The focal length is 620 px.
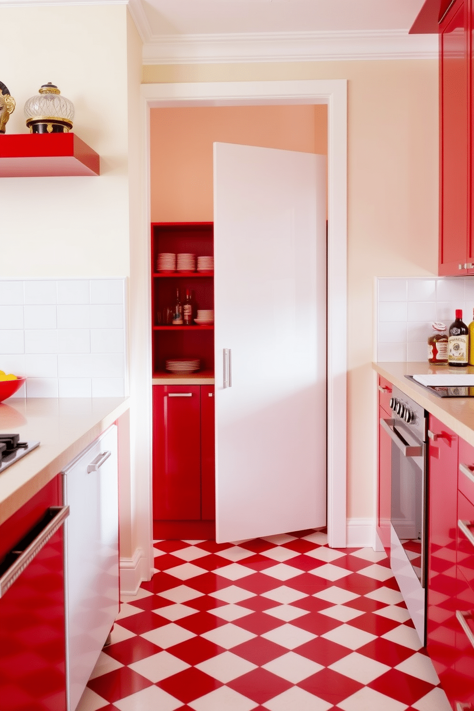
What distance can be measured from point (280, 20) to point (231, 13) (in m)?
0.24

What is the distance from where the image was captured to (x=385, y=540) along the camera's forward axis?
9.18 feet

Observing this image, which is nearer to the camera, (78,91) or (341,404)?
(78,91)

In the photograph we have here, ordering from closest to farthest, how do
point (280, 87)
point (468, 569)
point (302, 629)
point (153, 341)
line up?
point (468, 569) → point (302, 629) → point (280, 87) → point (153, 341)

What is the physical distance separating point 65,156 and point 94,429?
40.4 inches

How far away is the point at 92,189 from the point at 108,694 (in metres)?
1.92

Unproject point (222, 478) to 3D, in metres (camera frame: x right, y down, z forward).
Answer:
(-0.07, 0.64, 3.23)

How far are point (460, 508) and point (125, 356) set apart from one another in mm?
1485

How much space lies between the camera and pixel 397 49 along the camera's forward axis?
3.04 metres

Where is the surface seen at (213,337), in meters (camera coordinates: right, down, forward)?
(-0.16, -0.12, 4.12)

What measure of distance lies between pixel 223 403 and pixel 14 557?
6.45 ft

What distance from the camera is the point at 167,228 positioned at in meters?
4.00

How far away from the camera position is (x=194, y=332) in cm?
411

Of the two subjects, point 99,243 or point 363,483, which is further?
point 363,483

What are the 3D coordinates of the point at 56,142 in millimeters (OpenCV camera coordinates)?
(-659, -778, 2256)

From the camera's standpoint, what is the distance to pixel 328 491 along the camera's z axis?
10.6 feet

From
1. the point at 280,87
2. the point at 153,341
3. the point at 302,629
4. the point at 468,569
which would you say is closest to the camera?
the point at 468,569

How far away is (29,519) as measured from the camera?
1408 millimetres

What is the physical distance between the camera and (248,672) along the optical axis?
7.03 feet

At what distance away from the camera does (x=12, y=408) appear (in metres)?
2.30

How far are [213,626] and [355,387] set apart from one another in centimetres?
136

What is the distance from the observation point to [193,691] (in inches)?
80.2

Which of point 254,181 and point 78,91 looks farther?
point 254,181
